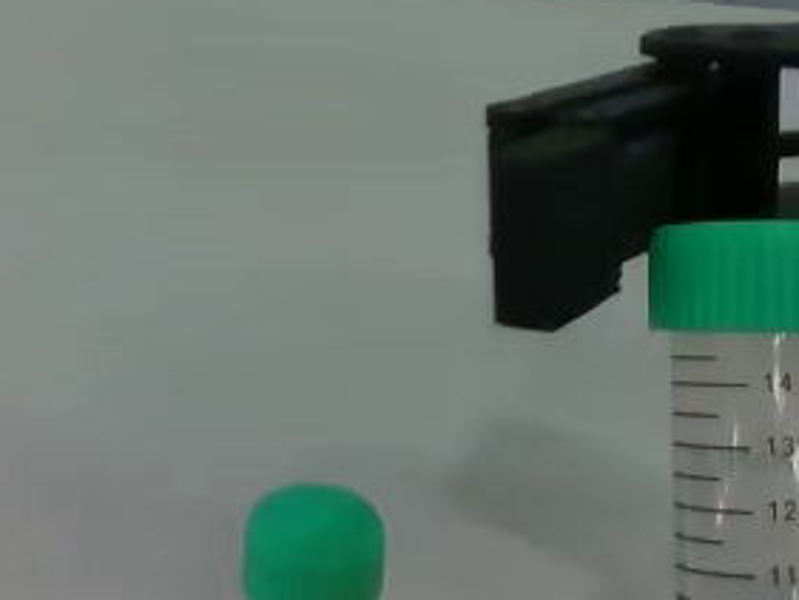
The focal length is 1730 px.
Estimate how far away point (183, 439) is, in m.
0.471
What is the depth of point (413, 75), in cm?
69.2
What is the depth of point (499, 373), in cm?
51.0
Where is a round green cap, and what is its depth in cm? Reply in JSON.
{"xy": [314, 541], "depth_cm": 25.3}
